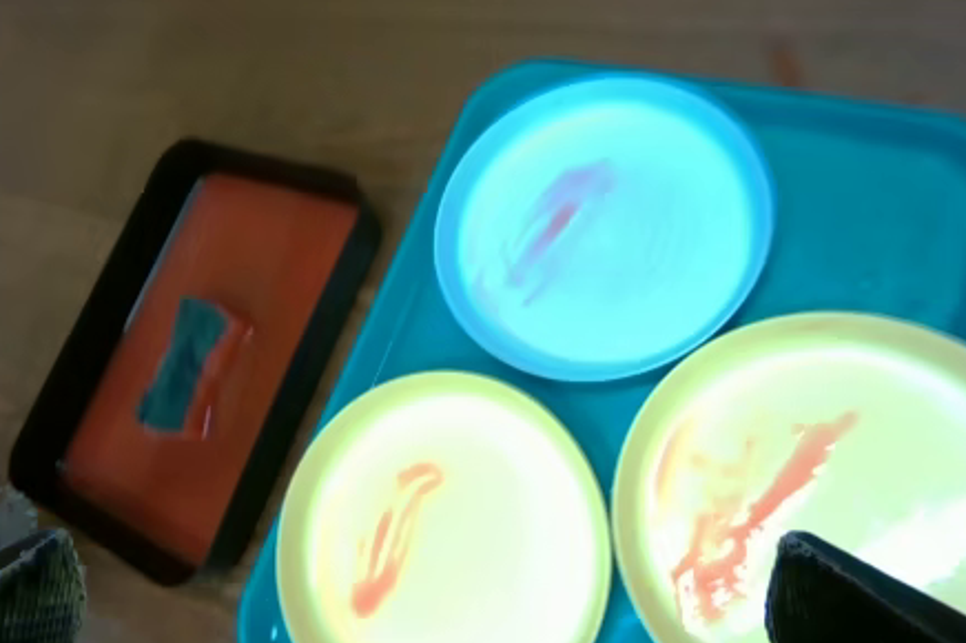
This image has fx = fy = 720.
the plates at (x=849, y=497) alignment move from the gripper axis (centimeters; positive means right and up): (19.2, -14.1)
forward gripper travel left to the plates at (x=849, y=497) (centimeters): 18.6
